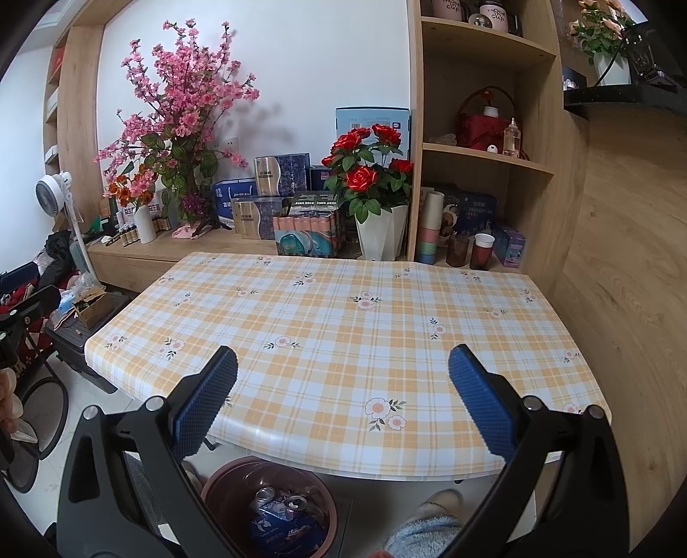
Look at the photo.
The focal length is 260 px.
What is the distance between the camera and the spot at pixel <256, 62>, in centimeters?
83.8 cm
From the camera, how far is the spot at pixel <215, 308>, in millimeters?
589 mm
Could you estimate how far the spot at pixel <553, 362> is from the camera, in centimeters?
40.0 cm
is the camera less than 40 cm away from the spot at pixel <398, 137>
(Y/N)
N
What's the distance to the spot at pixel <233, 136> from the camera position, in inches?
40.8 in
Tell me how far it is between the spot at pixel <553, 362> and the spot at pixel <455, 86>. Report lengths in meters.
0.942 m
